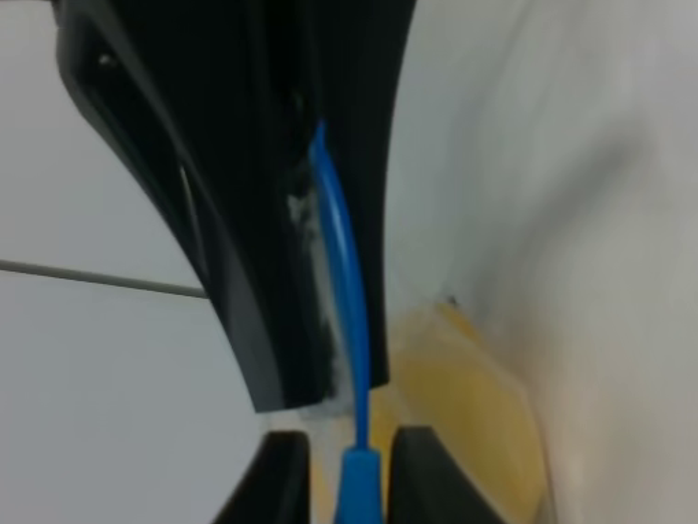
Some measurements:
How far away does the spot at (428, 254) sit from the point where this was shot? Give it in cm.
41.4 cm
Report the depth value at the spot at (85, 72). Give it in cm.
13.7 cm
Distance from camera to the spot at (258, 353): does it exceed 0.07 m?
Yes
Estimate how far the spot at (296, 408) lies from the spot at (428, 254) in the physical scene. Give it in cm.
29.0 cm
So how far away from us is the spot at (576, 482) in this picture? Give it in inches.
10.3 in
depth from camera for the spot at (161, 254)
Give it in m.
0.491 m
